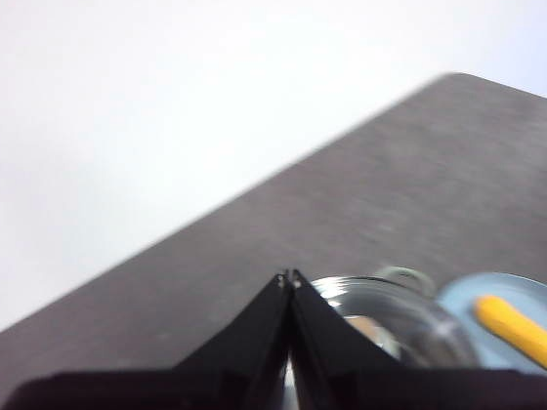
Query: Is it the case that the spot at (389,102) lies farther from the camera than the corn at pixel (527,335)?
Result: Yes.
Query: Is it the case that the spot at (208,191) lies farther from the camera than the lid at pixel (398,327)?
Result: Yes.
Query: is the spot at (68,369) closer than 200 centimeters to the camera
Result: Yes.
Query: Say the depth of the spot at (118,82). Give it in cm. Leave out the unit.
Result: 66.9
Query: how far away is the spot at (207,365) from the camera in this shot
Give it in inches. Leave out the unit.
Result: 3.2
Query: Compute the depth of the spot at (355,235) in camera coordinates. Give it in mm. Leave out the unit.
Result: 773
